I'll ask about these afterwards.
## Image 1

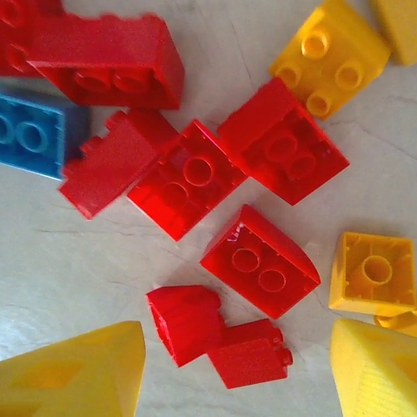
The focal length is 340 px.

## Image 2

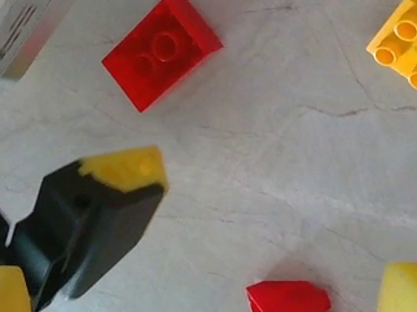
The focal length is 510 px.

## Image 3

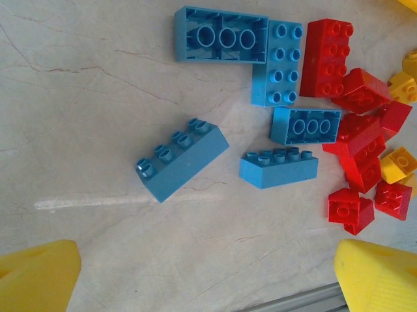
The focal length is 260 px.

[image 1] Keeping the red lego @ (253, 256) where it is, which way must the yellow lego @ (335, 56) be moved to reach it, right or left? Left.
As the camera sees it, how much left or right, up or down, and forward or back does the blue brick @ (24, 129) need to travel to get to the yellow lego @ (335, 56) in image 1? Right by 0.127 meters, then up by 0.020 meters, then back by 0.027 meters.
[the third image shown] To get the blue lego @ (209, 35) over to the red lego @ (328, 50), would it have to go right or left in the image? Right.
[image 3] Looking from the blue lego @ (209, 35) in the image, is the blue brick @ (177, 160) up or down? Down.
